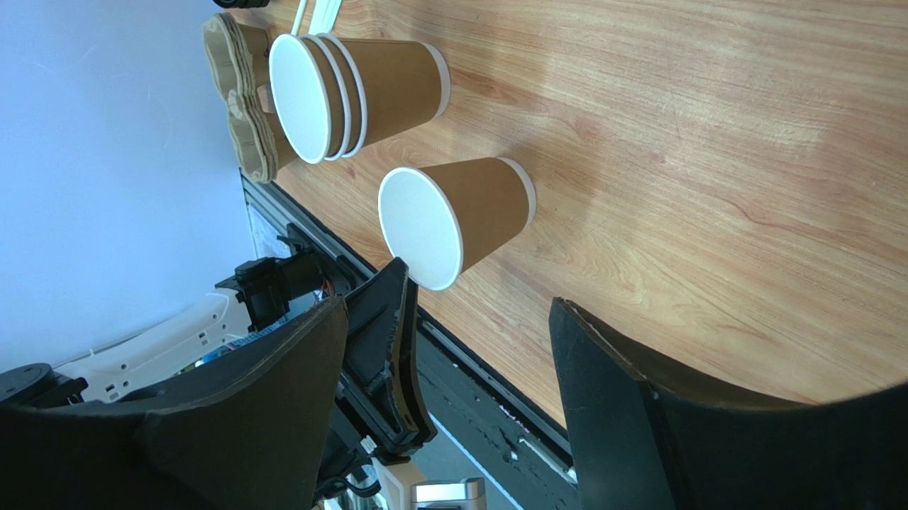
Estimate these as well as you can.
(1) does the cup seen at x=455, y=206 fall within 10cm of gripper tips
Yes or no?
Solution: no
